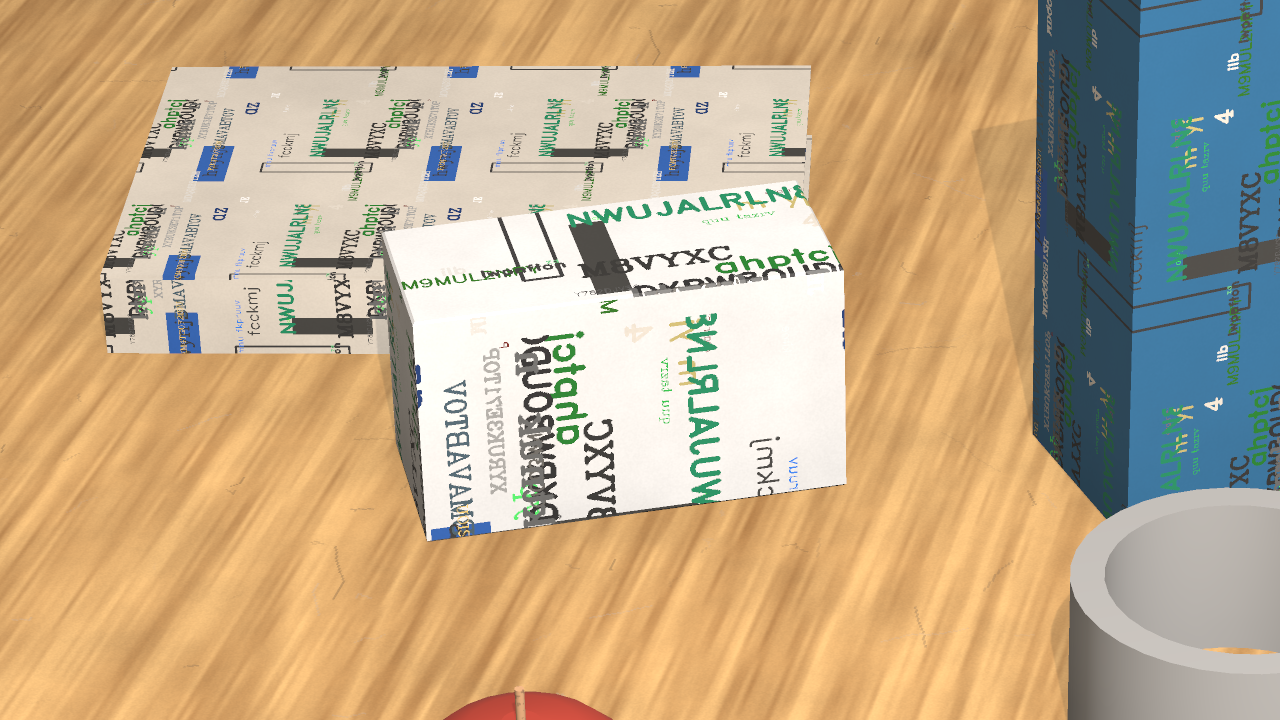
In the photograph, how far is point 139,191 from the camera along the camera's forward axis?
148.9cm

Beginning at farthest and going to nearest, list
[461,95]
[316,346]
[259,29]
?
[259,29]
[461,95]
[316,346]

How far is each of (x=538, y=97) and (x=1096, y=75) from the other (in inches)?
12.11

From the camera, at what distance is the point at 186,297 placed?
1.44 m

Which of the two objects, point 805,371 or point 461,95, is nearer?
point 805,371

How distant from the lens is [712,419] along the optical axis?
1344mm

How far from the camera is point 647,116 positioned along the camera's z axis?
5.005 ft

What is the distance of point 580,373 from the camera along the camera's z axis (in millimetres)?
1327

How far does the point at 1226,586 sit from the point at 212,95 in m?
0.45

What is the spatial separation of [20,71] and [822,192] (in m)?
0.31

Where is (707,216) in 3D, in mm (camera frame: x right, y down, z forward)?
(21, -44, 1359)

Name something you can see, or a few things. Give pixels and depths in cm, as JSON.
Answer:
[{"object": "box", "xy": [616, 359], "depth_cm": 132.7}]

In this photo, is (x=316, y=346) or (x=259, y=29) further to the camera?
(x=259, y=29)

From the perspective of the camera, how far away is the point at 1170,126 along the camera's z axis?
1.26 m

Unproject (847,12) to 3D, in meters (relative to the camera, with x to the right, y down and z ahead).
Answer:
(0.077, -0.129, 1.658)

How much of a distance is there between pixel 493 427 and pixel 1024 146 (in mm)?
305

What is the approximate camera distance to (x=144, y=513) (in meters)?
1.36

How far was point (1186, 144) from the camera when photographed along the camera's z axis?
1270 mm
